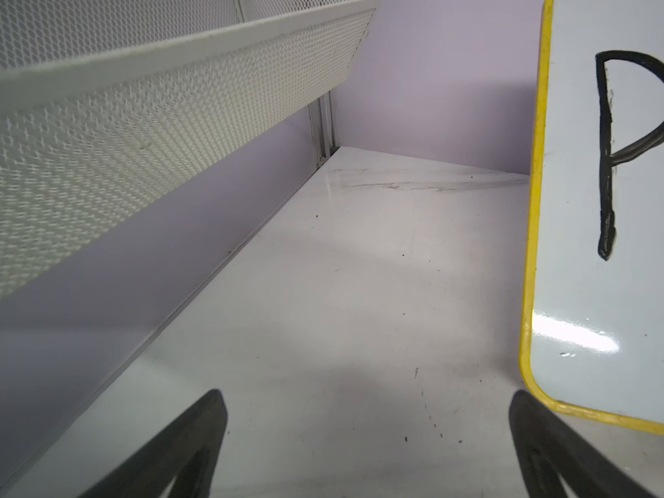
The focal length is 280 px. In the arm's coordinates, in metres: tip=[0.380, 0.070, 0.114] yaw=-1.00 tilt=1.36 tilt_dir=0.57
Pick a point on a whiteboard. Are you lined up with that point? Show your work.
Whiteboard: pixel (649, 349)
Going straight down, the gripper lands at: (374, 489)
Gap right in the picture ~ 0.158 m
Gap up in the picture ~ 0.048 m
Picture right, in the arm's axes = (cos(yaw), sin(yaw)) = (cos(-1.00), sin(-1.00)) = (0.540, -0.841)
Picture up, in the arm's axes = (-sin(yaw), cos(yaw)) = (0.841, 0.540)
Move = gap right * picture right + gap up * picture up = 0.158 * (0.540, -0.841) + 0.048 * (0.841, 0.540) = (0.126, -0.107) m
Target = tip + move = (0.380, 0.070) + (0.126, -0.107) = (0.506, -0.037) m
Length of the move = sqrt(0.126**2 + (-0.107)**2) = 0.165 m
Lined up (within 0.02 m)? 0.165 >= 0.02, so no
